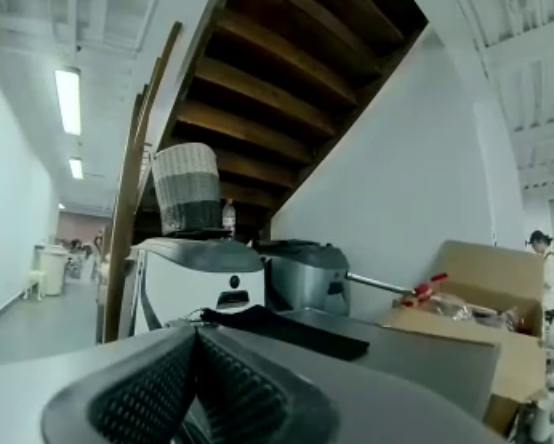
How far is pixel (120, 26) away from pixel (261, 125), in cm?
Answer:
130.3cm
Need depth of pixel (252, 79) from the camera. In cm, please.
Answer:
132.1cm
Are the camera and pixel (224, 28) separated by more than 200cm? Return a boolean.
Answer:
false
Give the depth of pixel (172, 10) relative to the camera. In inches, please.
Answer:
39.5in
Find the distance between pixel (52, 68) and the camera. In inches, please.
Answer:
51.1in
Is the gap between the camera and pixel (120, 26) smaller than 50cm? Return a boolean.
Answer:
false
